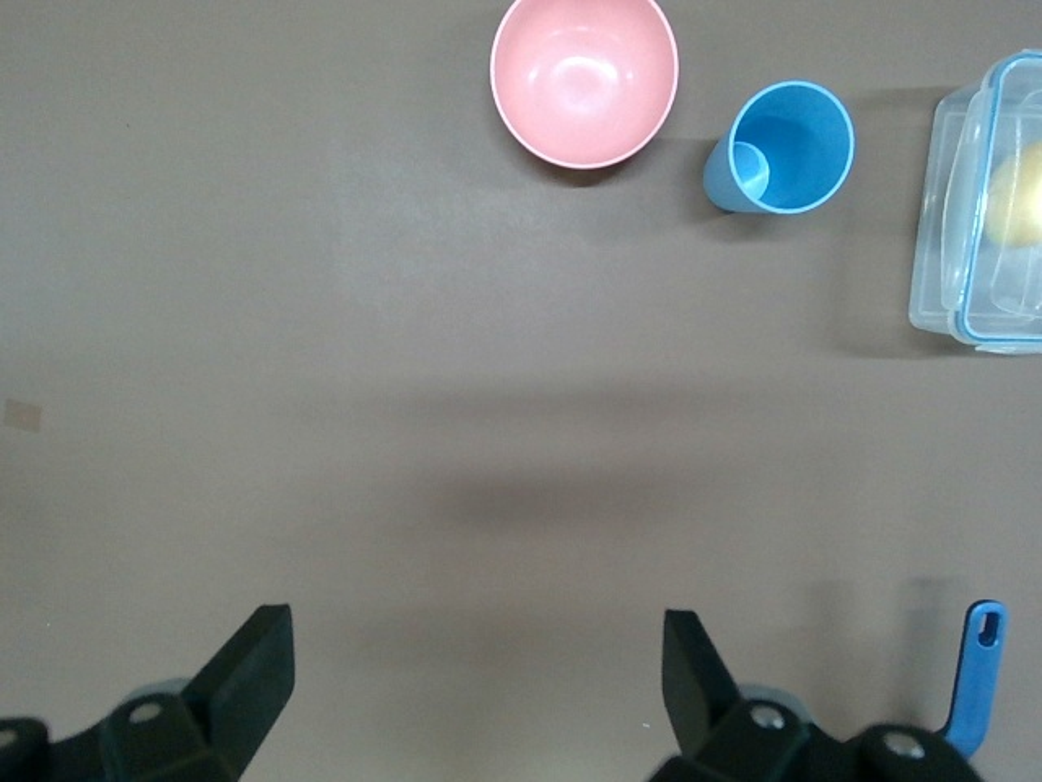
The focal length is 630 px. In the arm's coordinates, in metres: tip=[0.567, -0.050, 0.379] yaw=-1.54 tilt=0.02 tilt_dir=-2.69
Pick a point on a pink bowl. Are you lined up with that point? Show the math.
Pink bowl: at (583, 69)
Where the gripper would land: (504, 404)
Offset right in the picture ≈ 0.064 m
Offset up in the picture ≈ 0.264 m
Picture right, in the arm's axes = (cos(yaw), sin(yaw)) = (cos(-1.54), sin(-1.54)) = (0.031, -1.000)
Picture up, in the arm's axes = (-sin(yaw), cos(yaw)) = (1.000, 0.031)
Move = offset right * picture right + offset up * picture up = 0.064 * (0.031, -1.000) + 0.264 * (1.000, 0.031) = (0.266, -0.056) m
Goal = tip + move = (0.567, -0.050) + (0.266, -0.056) = (0.833, -0.106) m
Distance to move = sqrt(0.266^2 + (-0.056)^2) = 0.272 m
Lined up (within 0.02 m)? 0.272 >= 0.02, so no
